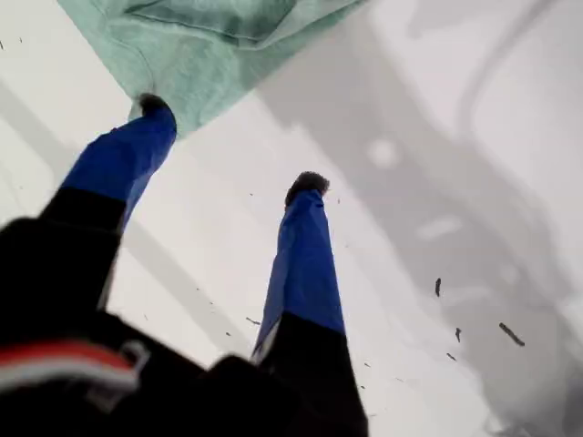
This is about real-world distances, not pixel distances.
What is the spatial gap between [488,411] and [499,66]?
0.633ft

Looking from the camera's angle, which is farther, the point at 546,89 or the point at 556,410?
the point at 556,410

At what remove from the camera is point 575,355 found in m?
0.208

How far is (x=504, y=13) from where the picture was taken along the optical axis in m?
0.147

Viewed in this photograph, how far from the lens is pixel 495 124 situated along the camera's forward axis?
0.167 m

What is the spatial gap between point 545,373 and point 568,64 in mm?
150

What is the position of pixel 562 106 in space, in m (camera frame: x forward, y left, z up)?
(0.155, -0.094, 0.039)

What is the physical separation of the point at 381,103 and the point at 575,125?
6.8cm

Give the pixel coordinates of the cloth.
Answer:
(209, 45)

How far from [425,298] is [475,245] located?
0.139ft

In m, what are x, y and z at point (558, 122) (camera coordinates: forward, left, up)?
(0.158, -0.095, 0.034)

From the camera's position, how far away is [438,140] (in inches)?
7.05

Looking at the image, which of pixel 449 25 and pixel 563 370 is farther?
pixel 563 370

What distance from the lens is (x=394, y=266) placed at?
0.224 m

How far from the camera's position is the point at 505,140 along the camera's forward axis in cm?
16.9

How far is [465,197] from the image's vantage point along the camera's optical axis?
18.8cm

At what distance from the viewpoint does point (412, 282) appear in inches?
8.86

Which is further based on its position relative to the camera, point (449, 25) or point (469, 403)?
point (469, 403)
